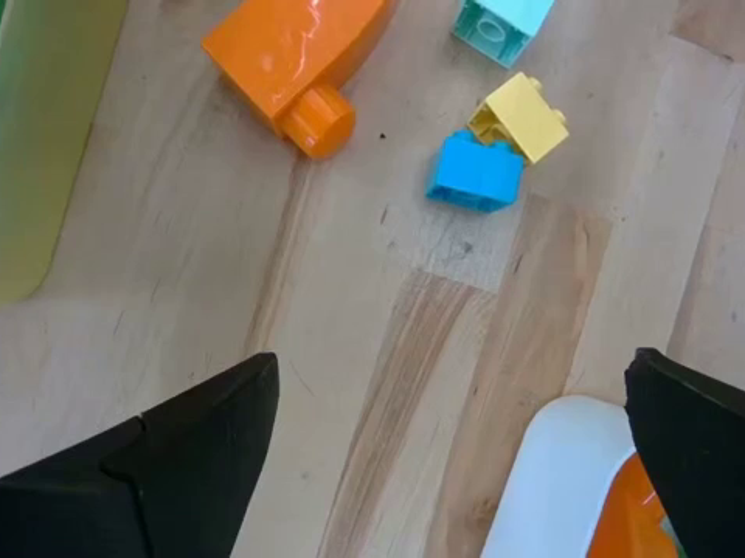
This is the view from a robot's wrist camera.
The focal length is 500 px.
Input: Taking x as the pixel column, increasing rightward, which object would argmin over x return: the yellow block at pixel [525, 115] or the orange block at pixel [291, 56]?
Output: the orange block
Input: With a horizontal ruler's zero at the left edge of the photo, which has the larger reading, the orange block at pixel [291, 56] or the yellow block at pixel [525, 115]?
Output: the yellow block
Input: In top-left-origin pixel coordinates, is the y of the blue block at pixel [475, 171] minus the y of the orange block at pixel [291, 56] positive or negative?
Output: positive
